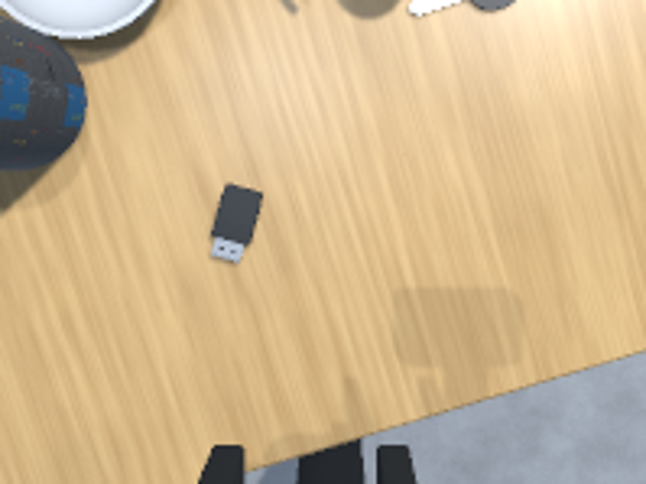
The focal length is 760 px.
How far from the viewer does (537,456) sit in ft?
4.212

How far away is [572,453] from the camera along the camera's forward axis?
1.282 metres

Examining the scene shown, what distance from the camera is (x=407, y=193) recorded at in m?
0.365

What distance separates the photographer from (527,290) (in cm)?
36.9

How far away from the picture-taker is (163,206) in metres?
0.368

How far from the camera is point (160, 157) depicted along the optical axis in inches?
14.40
